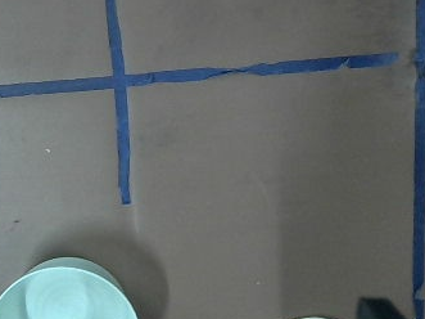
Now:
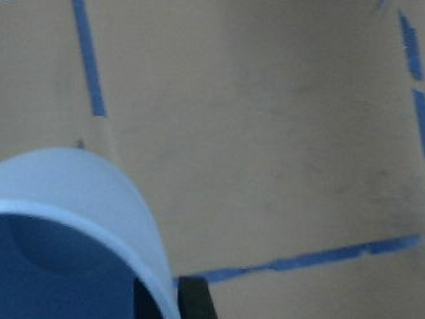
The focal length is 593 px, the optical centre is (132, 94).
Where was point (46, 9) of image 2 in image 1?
out of view
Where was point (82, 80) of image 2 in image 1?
out of view
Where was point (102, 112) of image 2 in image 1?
out of view
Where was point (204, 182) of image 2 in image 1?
out of view
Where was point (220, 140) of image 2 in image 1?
out of view
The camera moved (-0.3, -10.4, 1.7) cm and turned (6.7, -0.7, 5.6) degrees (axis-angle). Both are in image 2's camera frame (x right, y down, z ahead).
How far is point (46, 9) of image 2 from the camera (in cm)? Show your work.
Same point in image 1: out of view, so can't triangulate
Estimated depth ≈ 43.8 cm
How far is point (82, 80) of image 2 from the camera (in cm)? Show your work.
Same point in image 1: out of view, so can't triangulate
Estimated depth ≈ 44.0 cm
